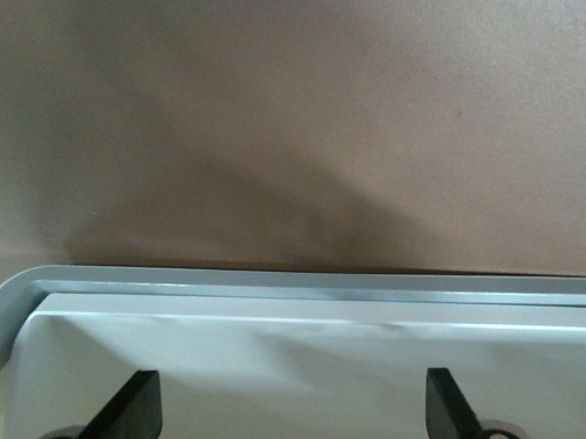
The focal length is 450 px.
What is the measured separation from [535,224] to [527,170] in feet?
0.083

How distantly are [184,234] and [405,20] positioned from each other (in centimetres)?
12.2

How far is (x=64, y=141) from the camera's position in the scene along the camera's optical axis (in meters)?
0.180

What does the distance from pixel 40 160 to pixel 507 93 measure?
179 millimetres

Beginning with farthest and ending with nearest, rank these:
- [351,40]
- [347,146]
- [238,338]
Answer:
[238,338] → [347,146] → [351,40]

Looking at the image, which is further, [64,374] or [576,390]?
[64,374]

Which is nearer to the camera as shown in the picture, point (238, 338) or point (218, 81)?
point (218, 81)

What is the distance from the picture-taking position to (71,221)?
0.663 ft

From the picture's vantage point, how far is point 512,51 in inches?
5.41

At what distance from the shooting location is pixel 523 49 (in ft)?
0.447

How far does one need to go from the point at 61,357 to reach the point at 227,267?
0.256 ft

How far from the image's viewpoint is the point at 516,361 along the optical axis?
0.174 m

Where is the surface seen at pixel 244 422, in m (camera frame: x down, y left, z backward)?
(0.092, 0.022, -0.207)

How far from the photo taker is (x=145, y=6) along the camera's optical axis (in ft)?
0.482

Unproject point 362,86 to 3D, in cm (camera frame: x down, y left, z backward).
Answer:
(-4.5, -2.4, -15.1)

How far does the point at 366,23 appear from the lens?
0.458ft

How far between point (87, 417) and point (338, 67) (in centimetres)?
18.7

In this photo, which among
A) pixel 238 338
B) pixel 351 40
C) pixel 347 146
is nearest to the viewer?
pixel 351 40

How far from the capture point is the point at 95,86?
0.165m

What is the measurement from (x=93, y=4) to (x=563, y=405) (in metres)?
0.235

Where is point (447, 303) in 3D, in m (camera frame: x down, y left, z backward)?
(0.034, -0.062, -0.178)

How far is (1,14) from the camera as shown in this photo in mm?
156

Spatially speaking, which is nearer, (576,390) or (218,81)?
(218,81)
